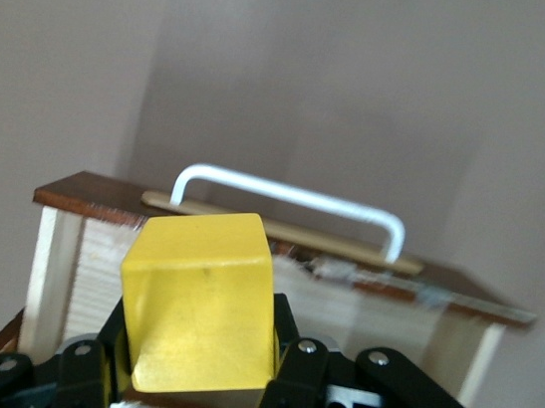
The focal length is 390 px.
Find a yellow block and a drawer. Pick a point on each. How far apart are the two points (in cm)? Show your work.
Yellow block: pixel (198, 304), depth: about 12.3 cm
Drawer: pixel (69, 260), depth: about 29.4 cm
Difference across the image: about 11.6 cm
Depth difference = 29.4 - 12.3 = 17.1 cm
Distance = sqrt(difference across the image^2 + depth difference^2) = sqrt(11.6^2 + 17.1^2) = 20.7 cm
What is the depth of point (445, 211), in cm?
42.0
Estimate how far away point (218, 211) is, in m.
0.279
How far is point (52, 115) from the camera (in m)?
0.409
